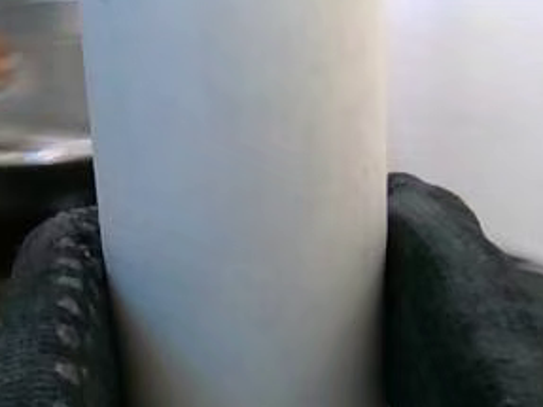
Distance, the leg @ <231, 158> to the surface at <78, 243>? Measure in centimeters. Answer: Roughly 2.1 cm.
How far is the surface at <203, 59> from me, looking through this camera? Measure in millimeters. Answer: Roughly 69 mm.
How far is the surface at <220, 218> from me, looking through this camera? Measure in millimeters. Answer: Roughly 72 mm.
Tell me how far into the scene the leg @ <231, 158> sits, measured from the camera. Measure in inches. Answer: Roughly 2.8 in.
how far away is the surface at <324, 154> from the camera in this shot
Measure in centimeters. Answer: Roughly 7.3 cm.
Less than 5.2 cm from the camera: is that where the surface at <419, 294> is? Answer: No.
